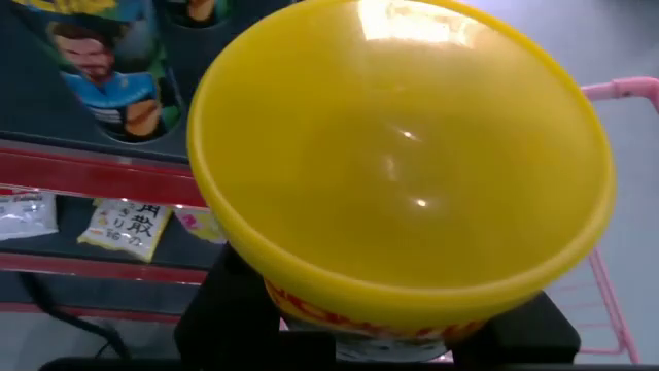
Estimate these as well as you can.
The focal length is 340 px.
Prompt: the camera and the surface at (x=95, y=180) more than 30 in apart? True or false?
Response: false

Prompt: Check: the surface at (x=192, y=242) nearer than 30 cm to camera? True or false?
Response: false

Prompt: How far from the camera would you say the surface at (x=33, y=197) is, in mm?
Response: The camera is 613 mm from the surface at (x=33, y=197).

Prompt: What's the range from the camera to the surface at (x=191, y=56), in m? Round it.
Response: It's roughly 0.32 m from the lens.

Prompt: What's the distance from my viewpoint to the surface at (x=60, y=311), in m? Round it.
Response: It's roughly 0.91 m from the lens.

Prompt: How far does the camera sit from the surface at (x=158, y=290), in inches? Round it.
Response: 38 in.

